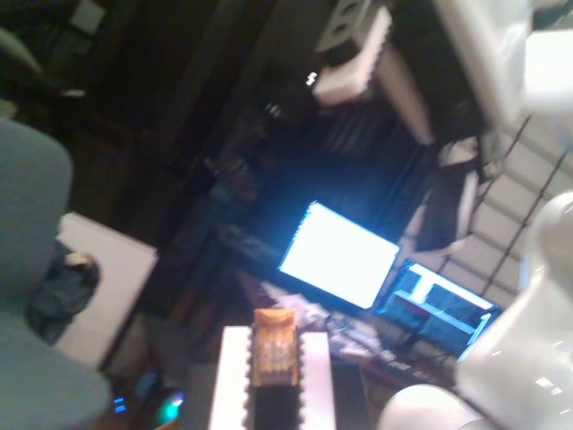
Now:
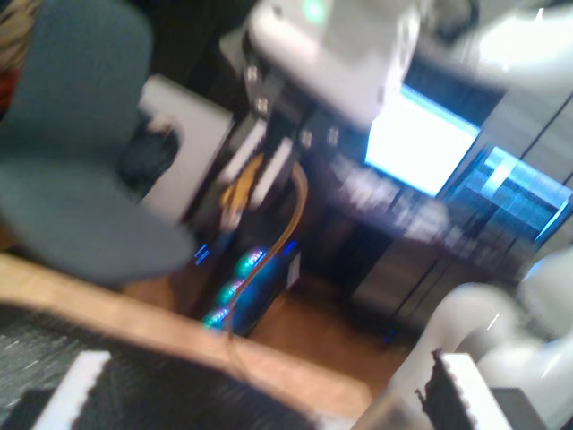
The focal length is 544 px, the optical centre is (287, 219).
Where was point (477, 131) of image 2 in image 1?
[397, 248]
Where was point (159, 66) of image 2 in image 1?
[77, 206]
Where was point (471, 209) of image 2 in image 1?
[400, 327]
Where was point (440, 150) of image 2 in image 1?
[363, 270]
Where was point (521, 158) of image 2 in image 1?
[439, 272]
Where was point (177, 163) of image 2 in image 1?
[96, 302]
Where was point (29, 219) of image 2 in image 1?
out of view
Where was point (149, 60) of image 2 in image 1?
[66, 192]
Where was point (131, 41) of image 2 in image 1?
[47, 174]
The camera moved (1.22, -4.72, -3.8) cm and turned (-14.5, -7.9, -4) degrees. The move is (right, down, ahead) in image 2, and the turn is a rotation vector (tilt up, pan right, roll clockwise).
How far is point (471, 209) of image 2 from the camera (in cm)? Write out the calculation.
Same point in image 1: (400, 327)
Lens distortion: small
Without the rotation = (400, 327) rotated by (14.5, 7.9, 4) degrees = (475, 200)
Disparity in y = 200 − 209 = -9 px, too small to triangulate
Estimated depth ≈ 262.7 cm
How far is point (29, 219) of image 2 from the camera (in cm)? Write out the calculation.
Same point in image 1: out of view, so can't triangulate
Estimated depth ≈ 128.7 cm
